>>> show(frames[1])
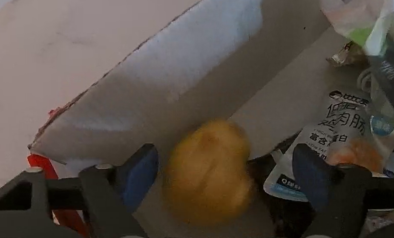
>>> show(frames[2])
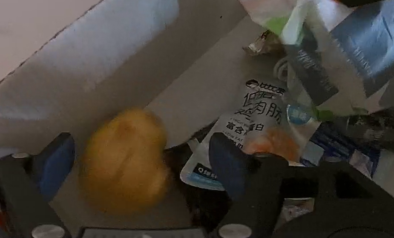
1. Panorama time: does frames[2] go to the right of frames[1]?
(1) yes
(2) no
(1)
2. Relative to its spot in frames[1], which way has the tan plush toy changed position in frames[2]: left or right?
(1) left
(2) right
(1)
